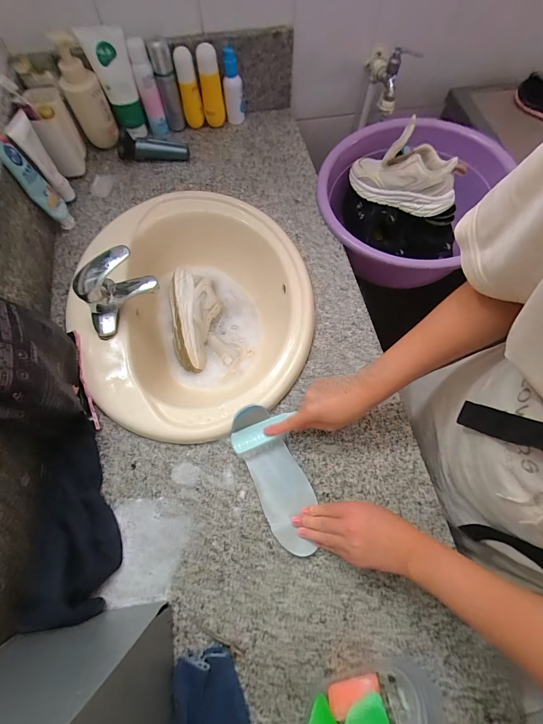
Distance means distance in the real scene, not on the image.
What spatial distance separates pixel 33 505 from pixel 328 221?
0.728m

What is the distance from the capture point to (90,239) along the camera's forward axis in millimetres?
672

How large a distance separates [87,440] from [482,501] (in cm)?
56.7

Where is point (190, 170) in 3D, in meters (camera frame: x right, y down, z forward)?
(-0.193, -0.456, 0.747)

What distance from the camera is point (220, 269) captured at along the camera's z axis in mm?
752

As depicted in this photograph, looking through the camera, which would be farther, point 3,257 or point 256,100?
point 256,100

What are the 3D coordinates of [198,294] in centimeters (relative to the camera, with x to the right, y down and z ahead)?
(-16.1, -14.9, 69.1)

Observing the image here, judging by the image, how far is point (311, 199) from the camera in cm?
71.6

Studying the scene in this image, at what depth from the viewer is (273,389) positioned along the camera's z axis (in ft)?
1.766

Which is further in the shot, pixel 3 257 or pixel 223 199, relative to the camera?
pixel 223 199

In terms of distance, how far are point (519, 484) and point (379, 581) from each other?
0.779ft

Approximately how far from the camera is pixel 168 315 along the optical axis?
0.727 m

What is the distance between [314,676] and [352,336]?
0.495 metres

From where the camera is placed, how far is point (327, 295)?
2.025 feet

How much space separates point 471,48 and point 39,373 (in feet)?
4.485

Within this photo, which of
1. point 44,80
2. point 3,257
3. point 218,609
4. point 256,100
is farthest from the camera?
point 256,100

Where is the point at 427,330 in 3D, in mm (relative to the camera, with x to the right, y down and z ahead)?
(204, -41, 412)

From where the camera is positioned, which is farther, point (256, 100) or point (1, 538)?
point (256, 100)

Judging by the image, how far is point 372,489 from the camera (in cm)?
48.6

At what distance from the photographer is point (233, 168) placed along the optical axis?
2.439ft

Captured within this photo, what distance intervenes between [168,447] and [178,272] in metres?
0.388

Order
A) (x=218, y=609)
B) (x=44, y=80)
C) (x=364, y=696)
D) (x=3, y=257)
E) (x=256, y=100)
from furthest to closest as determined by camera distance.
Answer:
(x=256, y=100) → (x=44, y=80) → (x=3, y=257) → (x=218, y=609) → (x=364, y=696)

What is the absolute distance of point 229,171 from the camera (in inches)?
29.12
